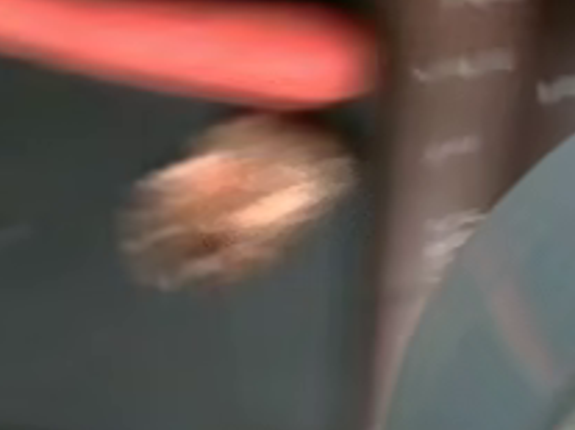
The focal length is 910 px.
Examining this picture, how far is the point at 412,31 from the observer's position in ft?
0.908

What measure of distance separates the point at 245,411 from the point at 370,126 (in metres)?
0.104

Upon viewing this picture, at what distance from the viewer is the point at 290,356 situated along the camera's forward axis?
0.297 metres

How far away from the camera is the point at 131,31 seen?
0.275 m

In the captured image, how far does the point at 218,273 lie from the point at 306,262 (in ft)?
0.093

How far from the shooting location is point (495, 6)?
0.270 metres

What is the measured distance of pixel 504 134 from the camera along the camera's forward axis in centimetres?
27.3

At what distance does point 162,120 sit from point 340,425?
11.5 cm

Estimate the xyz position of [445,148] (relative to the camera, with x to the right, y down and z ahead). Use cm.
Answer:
(5.0, -2.1, 27.9)

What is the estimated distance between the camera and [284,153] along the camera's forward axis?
0.872 feet

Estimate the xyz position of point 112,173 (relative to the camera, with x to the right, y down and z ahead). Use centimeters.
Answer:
(-5.6, -1.4, 30.2)

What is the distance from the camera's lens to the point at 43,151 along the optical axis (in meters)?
0.307

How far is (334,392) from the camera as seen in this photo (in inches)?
11.63

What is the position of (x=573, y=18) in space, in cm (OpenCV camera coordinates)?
(8.6, -5.9, 26.4)

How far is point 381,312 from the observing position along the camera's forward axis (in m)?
0.289
